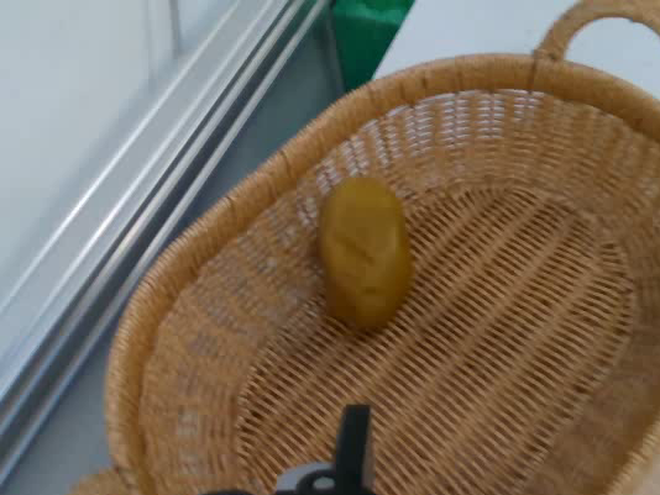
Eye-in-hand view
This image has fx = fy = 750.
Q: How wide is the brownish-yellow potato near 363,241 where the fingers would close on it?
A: Roughly 4.9 cm
